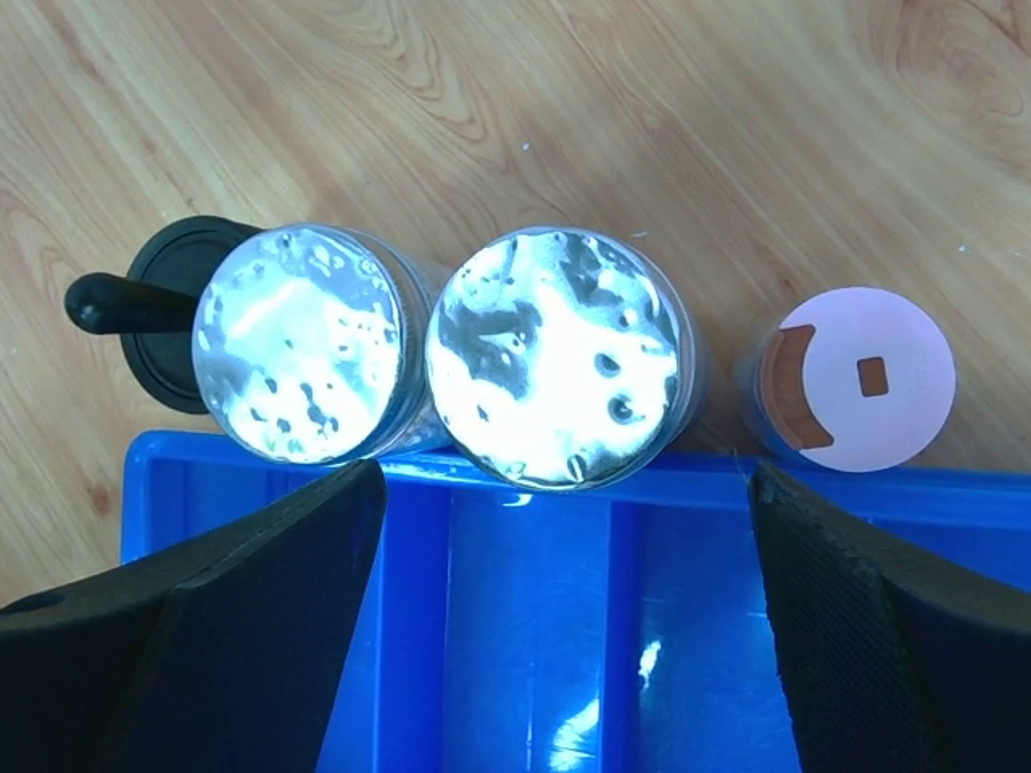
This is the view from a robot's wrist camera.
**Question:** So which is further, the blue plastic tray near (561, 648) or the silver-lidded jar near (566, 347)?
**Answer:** blue plastic tray

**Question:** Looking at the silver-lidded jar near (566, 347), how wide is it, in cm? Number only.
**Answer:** 5.7

